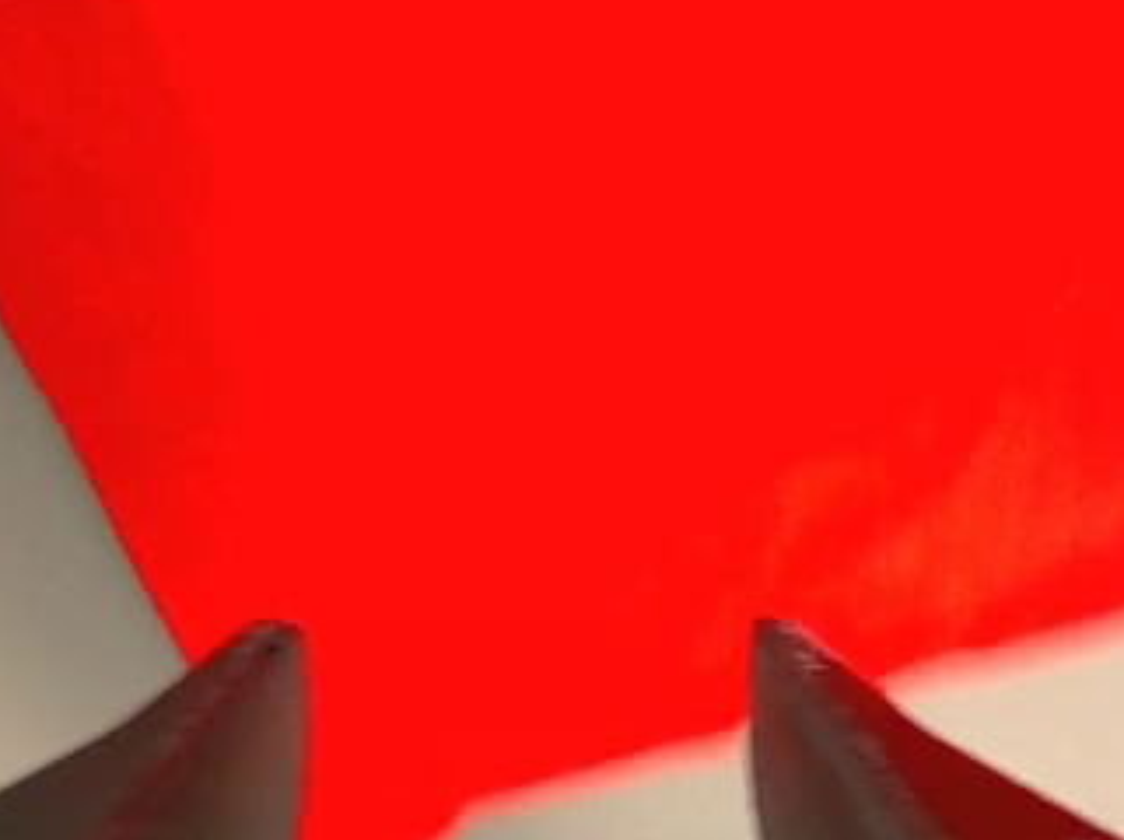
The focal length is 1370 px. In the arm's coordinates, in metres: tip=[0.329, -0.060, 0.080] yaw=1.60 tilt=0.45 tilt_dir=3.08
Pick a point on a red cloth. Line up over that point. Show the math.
Red cloth: at (607, 148)
Spot straight below the gripper: (507, 440)
Offset right in the image ≈ 0.014 m
Offset up in the image ≈ 0.044 m
Image right, in the arm's axes = (cos(yaw), sin(yaw)) = (cos(1.60), sin(1.60)) = (-0.029, 1.000)
Image up, in the arm's axes = (-sin(yaw), cos(yaw)) = (-1.000, -0.029)
Move = offset right * image right + offset up * image up = 0.014 * (-0.029, 1.000) + 0.044 * (-1.000, -0.029) = (-0.044, 0.013) m
Goal = tip + move = (0.329, -0.060) + (-0.044, 0.013) = (0.285, -0.047) m
Length of the move = sqrt((-0.044)^2 + 0.013^2) = 0.046 m
Lined up already (within 0.02 m)? 0.046 >= 0.02, so no
